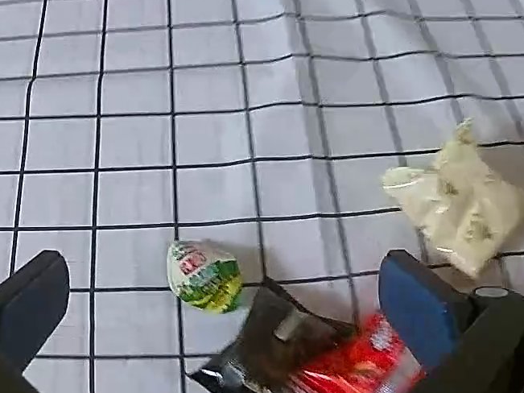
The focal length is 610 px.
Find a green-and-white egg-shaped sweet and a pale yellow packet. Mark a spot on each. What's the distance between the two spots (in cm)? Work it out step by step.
Green-and-white egg-shaped sweet: at (204, 275), depth ≈ 30.4 cm
Pale yellow packet: at (461, 208), depth ≈ 31.2 cm
Gap in the image plane ≈ 14.4 cm
Depth gap = 31.2 - 30.4 = 0.8 cm
Total distance = sqrt(gap in the image plane^2 + depth gap^2) = sqrt(14.4^2 + 0.8^2) = 14.4 cm
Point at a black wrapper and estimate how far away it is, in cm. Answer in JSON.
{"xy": [272, 345], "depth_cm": 27.0}
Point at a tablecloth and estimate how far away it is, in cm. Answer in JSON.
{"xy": [200, 31], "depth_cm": 41.9}
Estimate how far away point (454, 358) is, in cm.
7.5
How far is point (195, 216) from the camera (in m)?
0.340
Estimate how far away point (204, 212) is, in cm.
34.2
